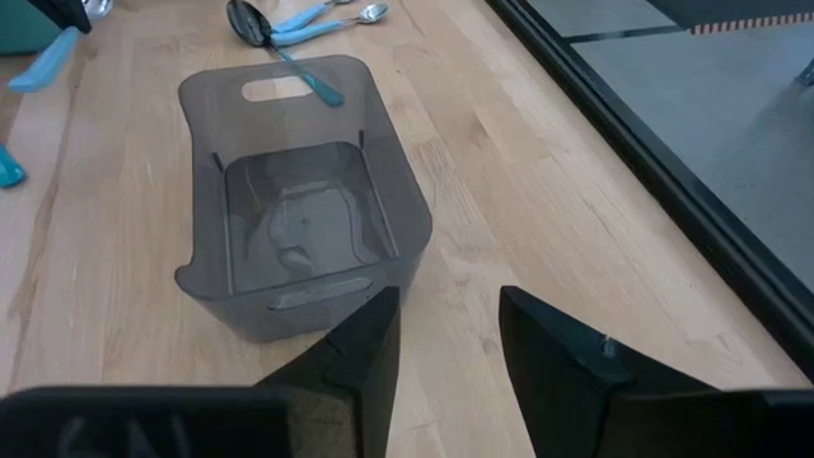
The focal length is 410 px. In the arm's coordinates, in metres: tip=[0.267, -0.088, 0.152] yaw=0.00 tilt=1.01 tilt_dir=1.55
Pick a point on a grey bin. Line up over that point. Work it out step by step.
Grey bin: at (293, 218)
Spot straight below the gripper: (415, 436)
Offset right in the picture: about -0.097 m
Offset up in the picture: about 0.157 m
Picture right, in the arm's axes = (cos(yaw), sin(yaw)) = (cos(0.00), sin(0.00)) = (1.000, 0.000)
Picture up, in the arm's axes = (-sin(yaw), cos(yaw)) = (0.000, 1.000)
Move = offset right * picture right + offset up * picture up = -0.097 * (1.000, 0.000) + 0.157 * (0.000, 1.000) = (-0.097, 0.157) m
Target = tip + move = (0.267, -0.088) + (-0.097, 0.157) = (0.170, 0.069) m
Distance to move = sqrt((-0.097)^2 + 0.157^2) = 0.185 m
Lined up before moving (within 0.02 m)? 0.185 >= 0.02, so no
